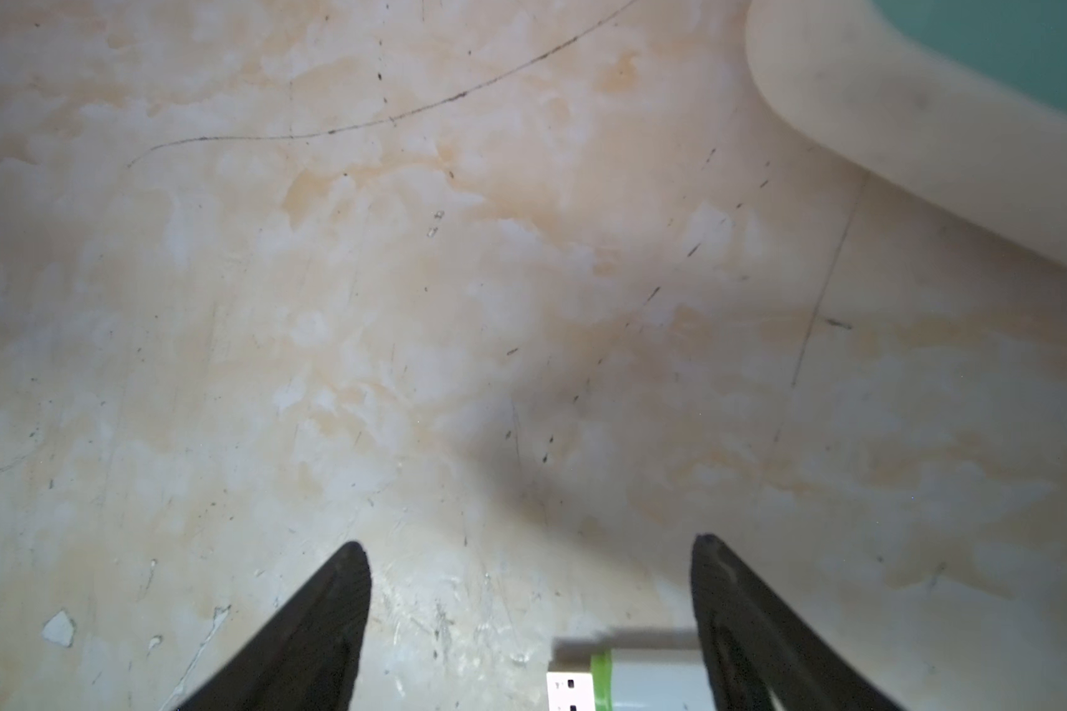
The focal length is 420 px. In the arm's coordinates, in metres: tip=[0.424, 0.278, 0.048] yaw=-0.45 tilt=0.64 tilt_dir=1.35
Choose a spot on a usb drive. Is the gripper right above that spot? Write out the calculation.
Usb drive: pixel (631, 682)
Going straight down, the gripper lands at: (548, 524)
Error right in the image ~ 0.023 m
Error up in the image ~ -0.036 m
Image right, in the arm's axes = (cos(yaw), sin(yaw)) = (cos(-0.45), sin(-0.45)) = (0.900, -0.435)
Image up, in the arm's axes = (-sin(yaw), cos(yaw)) = (0.435, 0.900)
Move = error right * image right + error up * image up = 0.023 * (0.900, -0.435) + (-0.036) * (0.435, 0.900) = (0.005, -0.042) m
Goal = tip + move = (0.424, 0.278) + (0.005, -0.042) = (0.429, 0.236) m
Length of the move = sqrt(0.005**2 + (-0.042)**2) = 0.042 m
Lined up (within 0.02 m)? 0.042 >= 0.02, so no
